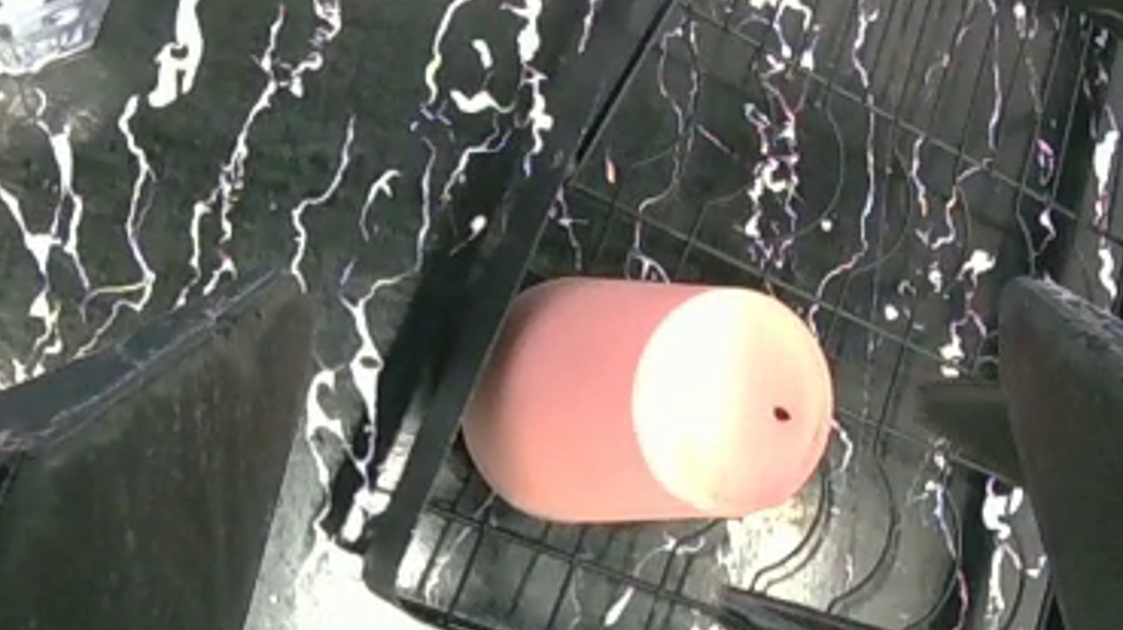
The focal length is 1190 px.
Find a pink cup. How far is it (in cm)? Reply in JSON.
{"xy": [631, 400], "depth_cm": 30.9}
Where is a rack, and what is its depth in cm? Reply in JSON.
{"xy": [847, 62], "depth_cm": 54.0}
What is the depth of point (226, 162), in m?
0.42
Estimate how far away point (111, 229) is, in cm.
40.1
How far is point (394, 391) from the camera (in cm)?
42.9
